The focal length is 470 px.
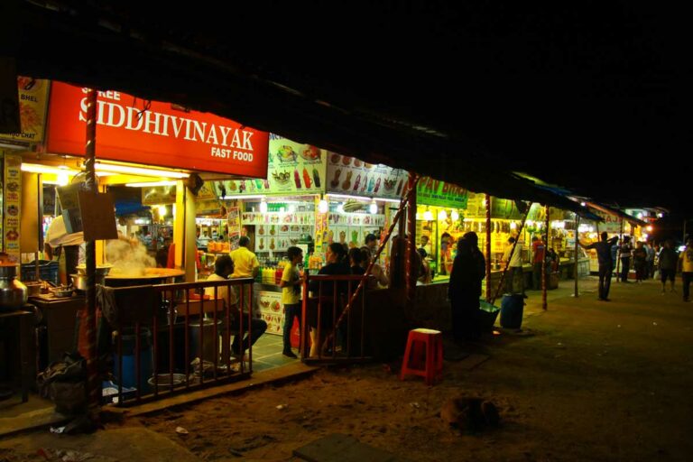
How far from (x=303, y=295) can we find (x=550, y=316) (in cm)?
855

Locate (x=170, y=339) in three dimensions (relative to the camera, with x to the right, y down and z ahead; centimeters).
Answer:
(-223, 138, 592)

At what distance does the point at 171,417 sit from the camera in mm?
5469

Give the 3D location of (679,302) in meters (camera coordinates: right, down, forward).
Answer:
(11.66, 2.51, 16.33)

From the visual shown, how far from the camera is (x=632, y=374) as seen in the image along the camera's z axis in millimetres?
7848

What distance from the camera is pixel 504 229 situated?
1991cm

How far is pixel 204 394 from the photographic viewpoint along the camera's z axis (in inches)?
239

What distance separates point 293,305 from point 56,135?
4.54 metres

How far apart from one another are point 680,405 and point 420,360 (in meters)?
3.61

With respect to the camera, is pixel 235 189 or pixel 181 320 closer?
pixel 181 320

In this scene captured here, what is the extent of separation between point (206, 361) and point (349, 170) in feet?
19.4

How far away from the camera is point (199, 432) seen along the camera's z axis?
5129 mm

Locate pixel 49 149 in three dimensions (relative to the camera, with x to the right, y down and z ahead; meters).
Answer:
(-3.83, -1.05, 6.01)

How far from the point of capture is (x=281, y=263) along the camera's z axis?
456 inches

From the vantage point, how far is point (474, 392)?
22.3 feet

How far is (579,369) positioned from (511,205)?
12.6 metres

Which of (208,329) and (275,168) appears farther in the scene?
(275,168)

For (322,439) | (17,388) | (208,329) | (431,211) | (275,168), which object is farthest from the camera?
(431,211)

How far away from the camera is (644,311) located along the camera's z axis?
47.0 ft

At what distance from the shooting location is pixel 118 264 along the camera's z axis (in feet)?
24.8

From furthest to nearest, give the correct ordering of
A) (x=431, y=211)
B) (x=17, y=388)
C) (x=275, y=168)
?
(x=431, y=211) → (x=275, y=168) → (x=17, y=388)

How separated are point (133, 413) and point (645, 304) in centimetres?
1634

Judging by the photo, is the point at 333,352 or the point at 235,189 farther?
the point at 235,189
